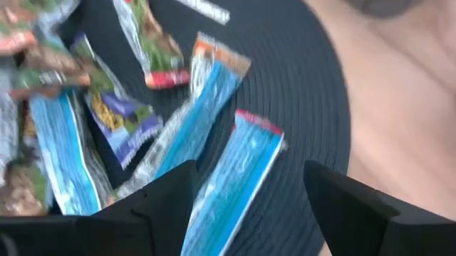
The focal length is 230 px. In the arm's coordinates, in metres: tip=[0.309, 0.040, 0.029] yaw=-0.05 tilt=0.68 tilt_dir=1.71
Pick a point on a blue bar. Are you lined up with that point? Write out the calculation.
Blue bar: at (232, 177)
Going straight down, the gripper lands at: (254, 175)
Error right in the picture ≈ -0.013 m
Error up in the picture ≈ -0.001 m
Picture right, in the arm's axes = (cos(yaw), sin(yaw)) = (cos(-0.05), sin(-0.05)) = (0.999, -0.050)
Picture up, in the arm's axes = (-sin(yaw), cos(yaw)) = (0.050, 0.999)
Move = error right · picture right + error up · picture up = -0.013 · (0.999, -0.050) + (-0.001) · (0.050, 0.999) = (-0.013, 0.000) m
Target = tip + move = (0.309, 0.040) + (-0.013, 0.000) = (0.296, 0.040) m
Distance to move = √((-0.013)² + 0.000²) = 0.013 m
Lined up (within 0.02 m)? 0.013 < 0.02, so yes
